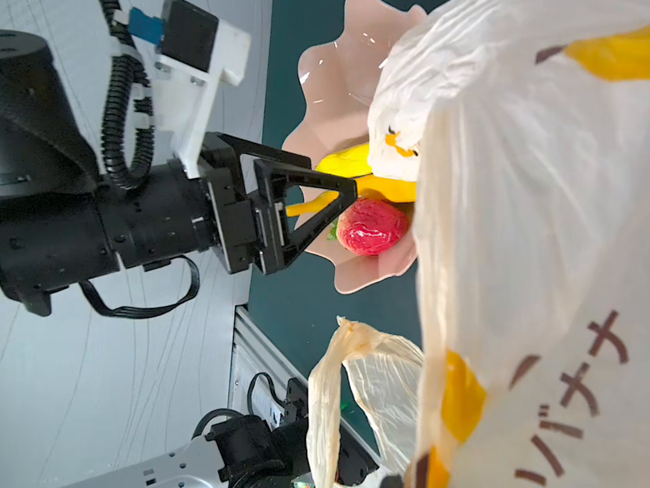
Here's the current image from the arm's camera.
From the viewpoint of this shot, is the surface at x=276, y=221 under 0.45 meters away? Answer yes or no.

Yes.

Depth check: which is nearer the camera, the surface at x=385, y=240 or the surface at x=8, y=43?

The surface at x=8, y=43.

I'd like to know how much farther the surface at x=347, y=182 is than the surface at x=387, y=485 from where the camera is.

0.215 meters.

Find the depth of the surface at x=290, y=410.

0.598 meters.

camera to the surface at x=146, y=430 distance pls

0.826 meters.

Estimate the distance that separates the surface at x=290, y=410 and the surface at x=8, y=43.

0.500 meters.

